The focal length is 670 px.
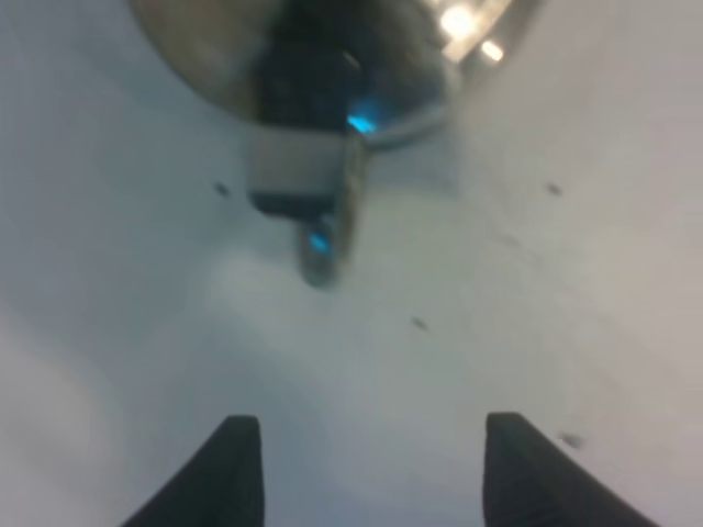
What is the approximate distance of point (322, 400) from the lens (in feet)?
0.84

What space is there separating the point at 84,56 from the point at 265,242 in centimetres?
8.7

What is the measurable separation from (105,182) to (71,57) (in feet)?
0.14

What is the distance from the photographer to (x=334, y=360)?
25.2cm

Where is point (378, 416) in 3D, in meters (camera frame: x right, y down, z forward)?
(0.011, 0.060, 0.257)

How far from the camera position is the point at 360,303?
245 mm

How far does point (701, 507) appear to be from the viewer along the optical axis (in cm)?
25.3

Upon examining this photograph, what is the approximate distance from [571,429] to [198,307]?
0.480ft

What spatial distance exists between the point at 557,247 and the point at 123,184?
0.507 feet

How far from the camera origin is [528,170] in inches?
8.86

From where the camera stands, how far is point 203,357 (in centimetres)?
25.8

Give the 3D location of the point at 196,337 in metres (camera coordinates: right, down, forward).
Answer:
(-0.059, 0.030, 0.255)

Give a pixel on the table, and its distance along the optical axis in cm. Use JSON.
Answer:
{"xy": [131, 329], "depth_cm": 25.7}

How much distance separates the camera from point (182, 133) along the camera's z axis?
0.23 meters

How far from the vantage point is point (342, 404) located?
257mm
